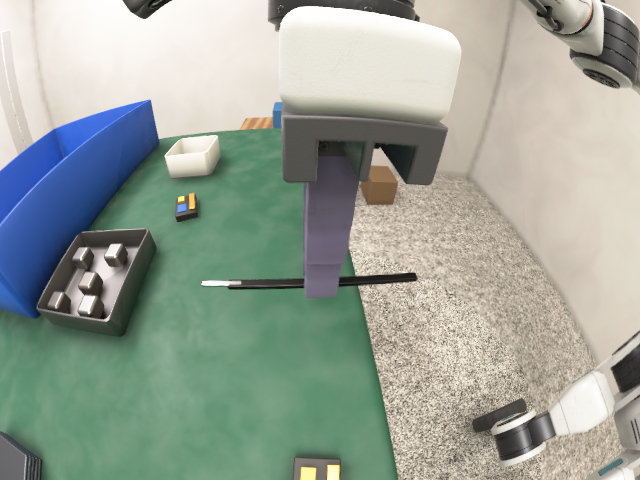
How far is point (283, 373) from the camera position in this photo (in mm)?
208

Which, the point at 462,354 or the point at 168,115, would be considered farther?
the point at 168,115

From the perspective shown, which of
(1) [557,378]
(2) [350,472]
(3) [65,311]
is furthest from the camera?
(1) [557,378]

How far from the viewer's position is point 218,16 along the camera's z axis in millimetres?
1120

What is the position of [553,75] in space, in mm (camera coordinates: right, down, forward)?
(1504, -1060, 958)

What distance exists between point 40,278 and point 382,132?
0.425m

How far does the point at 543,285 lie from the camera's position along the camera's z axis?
120.0 centimetres

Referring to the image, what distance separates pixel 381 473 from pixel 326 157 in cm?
22.7

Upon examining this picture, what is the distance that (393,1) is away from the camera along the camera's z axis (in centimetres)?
6.2

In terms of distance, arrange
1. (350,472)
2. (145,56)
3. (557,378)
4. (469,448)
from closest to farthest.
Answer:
(350,472) < (469,448) < (557,378) < (145,56)

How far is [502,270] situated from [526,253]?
36.8 centimetres

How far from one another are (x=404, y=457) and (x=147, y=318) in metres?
0.894

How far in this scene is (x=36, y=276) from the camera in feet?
0.646

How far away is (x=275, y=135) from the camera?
23.90 inches

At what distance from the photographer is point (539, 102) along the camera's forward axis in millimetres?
1153

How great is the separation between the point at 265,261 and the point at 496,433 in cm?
63.4

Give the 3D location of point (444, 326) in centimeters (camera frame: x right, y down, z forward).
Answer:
(55.2, 38.3, 102.7)

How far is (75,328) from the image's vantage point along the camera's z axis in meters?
0.196

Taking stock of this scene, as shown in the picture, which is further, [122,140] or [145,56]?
[145,56]

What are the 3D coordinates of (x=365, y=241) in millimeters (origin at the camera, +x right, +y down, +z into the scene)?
(247, 8, 1407)

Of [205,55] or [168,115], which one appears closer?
[205,55]

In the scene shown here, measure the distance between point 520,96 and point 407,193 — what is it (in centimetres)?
120.2

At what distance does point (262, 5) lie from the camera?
43.98 inches
